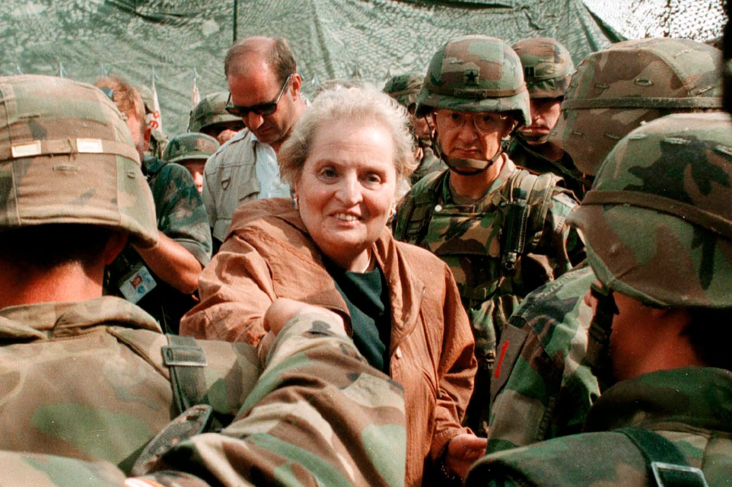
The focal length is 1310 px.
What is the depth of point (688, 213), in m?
1.351
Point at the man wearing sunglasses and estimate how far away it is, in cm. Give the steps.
Position in the image: (262, 130)
Edge pixels: (221, 241), (276, 38)
Size in pixels = √((276 − 221)² + (241 − 38)²) = 210 px
True size ≈ 42.1 cm
Depth = focal length × true size ÷ size in pixels = 1310 × 42.1 ÷ 210 = 262.6 cm
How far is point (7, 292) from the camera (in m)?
1.447
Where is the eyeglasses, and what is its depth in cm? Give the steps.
Position in the image: (474, 117)
Edge pixels: (433, 117), (505, 124)
Size in pixels = √((505 − 433)² + (124 − 117)²) = 72 px
True size ≈ 13.7 cm
Depth = focal length × true size ÷ size in pixels = 1310 × 13.7 ÷ 72 = 249.3 cm
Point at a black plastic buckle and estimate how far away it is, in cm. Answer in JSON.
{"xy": [681, 481], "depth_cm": 125.0}
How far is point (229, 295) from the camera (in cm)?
175.6
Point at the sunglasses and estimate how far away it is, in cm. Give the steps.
Position in the image: (256, 108)
Edge pixels: (230, 114), (293, 74)
Size in pixels = √((293 − 230)² + (114 − 74)²) = 75 px
True size ≈ 14.9 cm
Depth = focal length × true size ÷ size in pixels = 1310 × 14.9 ÷ 75 = 260.3 cm
